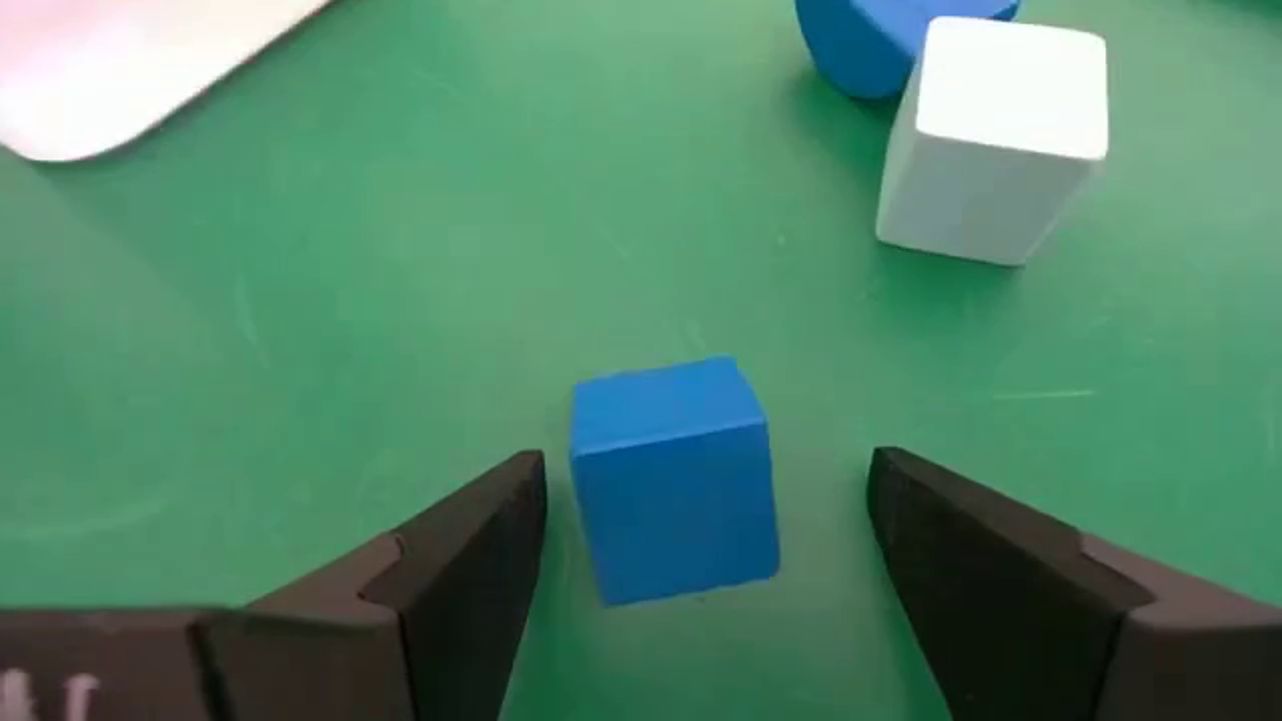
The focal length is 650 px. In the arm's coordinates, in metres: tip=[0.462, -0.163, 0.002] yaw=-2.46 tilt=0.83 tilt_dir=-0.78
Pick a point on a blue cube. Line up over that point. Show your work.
Blue cube: at (674, 477)
Going straight down, the gripper lands at: (705, 475)
Error right in the picture ≈ -0.004 m
Error up in the picture ≈ -0.006 m
Picture right, in the arm's axes = (cos(yaw), sin(yaw)) = (cos(-2.46), sin(-2.46)) = (-0.777, -0.630)
Picture up, in the arm's axes = (-sin(yaw), cos(yaw)) = (0.630, -0.777)
Move = error right × picture right + error up × picture up = -0.004 × (-0.777, -0.630) + (-0.006) × (0.630, -0.777) = (-0.001, 0.007) m
Target = tip + move = (0.462, -0.163) + (-0.001, 0.007) = (0.461, -0.156) m
Distance to move = √((-0.001)² + 0.007²) = 0.007 m
Lined up already (within 0.02 m)? 0.007 < 0.02, so yes
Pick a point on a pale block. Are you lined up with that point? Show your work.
Pale block: at (996, 139)
Going straight down, the gripper lands at: (705, 475)
Error right in the picture ≈ 0.047 m
Error up in the picture ≈ 0.045 m
Picture right, in the arm's axes = (cos(yaw), sin(yaw)) = (cos(-2.46), sin(-2.46)) = (-0.777, -0.630)
Picture up, in the arm's axes = (-sin(yaw), cos(yaw)) = (0.630, -0.777)
Move = error right × picture right + error up × picture up = 0.047 × (-0.777, -0.630) + 0.045 × (0.630, -0.777) = (-0.008, -0.065) m
Target = tip + move = (0.462, -0.163) + (-0.008, -0.065) = (0.454, -0.228) m
Distance to move = √((-0.008)² + (-0.065)²) = 0.065 m
Lined up (within 0.02 m)? 0.065 ≥ 0.02, so no
